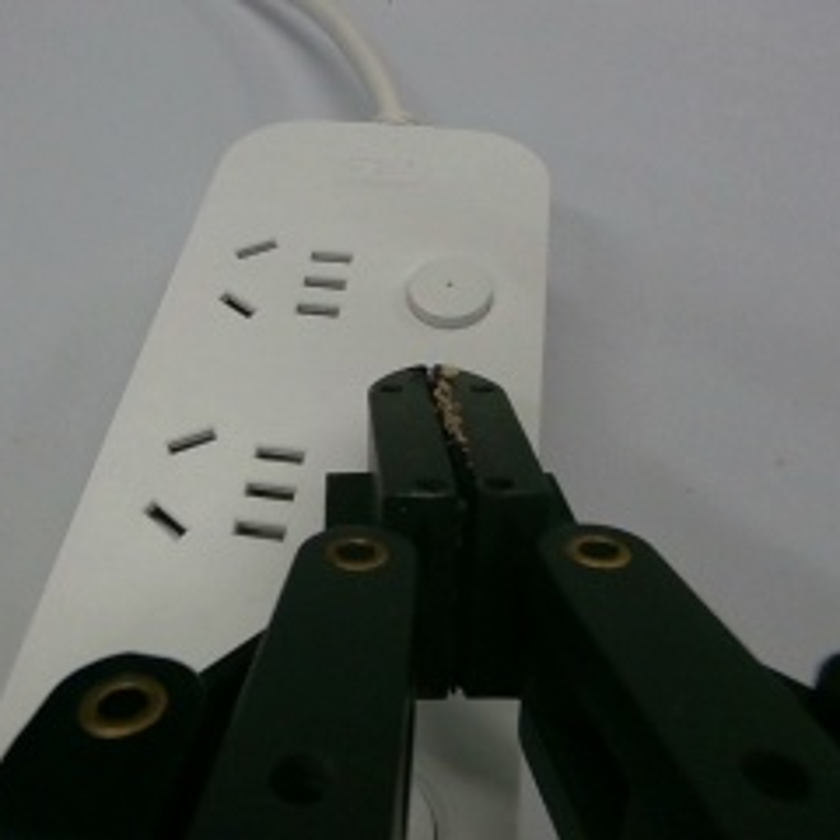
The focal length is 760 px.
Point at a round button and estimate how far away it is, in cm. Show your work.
Location: (453, 292)
Endpoints: (407, 292), (491, 292)
Size in the image = 491 - 407 = 84 px
Physical size ≈ 1.4 cm
Depth = focal length · physical size / size in the image = 760 · 1.4 / 84 = 12.7 cm
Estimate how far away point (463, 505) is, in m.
0.08
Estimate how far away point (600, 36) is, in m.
0.24
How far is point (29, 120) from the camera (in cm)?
22.9
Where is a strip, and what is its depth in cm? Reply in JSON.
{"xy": [323, 369], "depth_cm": 12.6}
